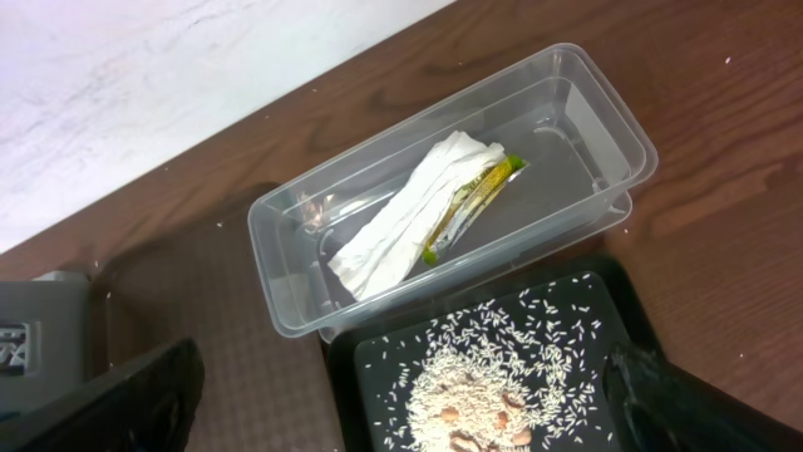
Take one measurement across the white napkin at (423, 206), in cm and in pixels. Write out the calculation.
Physical span ≈ 19.3 cm
Opposite edges: (349, 289), (480, 143)
Apparent span = √((480 − 349)² + (289 − 143)²) = 196 px
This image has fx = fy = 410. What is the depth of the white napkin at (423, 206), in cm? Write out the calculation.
Distance from the camera = focal length × physical span / apparent span = 410 × 19.3 / 196 = 40.4 cm
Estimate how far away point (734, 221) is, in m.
0.34
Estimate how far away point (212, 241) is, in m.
0.50
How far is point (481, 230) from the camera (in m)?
0.40
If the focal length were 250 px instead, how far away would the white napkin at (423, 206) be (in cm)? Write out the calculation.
Distance from the camera = focal length × physical span / apparent span = 250 × 19.3 / 196 = 24.6 cm
